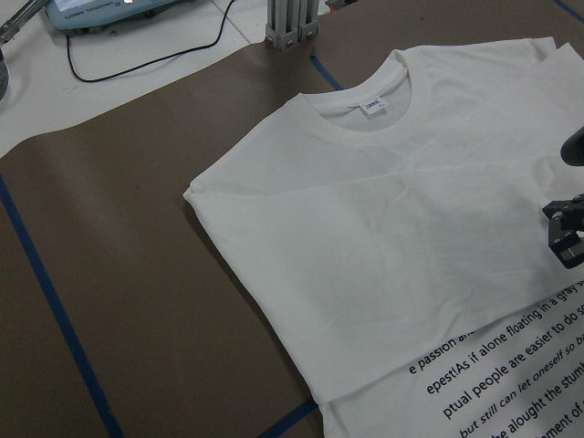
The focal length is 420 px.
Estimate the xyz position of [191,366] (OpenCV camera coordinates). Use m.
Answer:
(-0.091, 0.131, 0.383)

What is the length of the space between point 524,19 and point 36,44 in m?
0.767

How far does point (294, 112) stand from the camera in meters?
0.520

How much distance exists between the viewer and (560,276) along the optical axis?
43.4cm

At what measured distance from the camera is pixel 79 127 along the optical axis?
0.496 meters

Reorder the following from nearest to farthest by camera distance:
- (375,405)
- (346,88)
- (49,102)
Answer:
(375,405), (346,88), (49,102)

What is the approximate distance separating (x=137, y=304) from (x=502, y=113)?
48.4cm

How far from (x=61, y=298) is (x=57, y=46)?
0.493m

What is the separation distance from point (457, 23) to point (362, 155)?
28.4 centimetres

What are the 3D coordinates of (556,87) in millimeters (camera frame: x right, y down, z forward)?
(348, -178, 559)

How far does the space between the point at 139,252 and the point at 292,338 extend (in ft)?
0.579

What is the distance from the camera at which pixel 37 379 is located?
37.2 cm

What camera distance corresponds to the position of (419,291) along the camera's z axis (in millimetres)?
423

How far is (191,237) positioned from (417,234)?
0.239m

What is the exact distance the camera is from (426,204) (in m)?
0.470

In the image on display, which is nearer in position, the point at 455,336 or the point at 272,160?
the point at 455,336

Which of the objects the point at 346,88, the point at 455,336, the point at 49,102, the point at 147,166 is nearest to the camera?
the point at 455,336

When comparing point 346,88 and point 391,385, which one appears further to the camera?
point 346,88

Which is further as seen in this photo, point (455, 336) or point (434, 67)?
point (434, 67)

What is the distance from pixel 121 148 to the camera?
48.6 centimetres

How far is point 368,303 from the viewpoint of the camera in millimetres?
416

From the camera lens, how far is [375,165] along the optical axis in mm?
492

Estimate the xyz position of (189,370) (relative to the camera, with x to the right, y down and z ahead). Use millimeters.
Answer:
(-93, 134, 381)
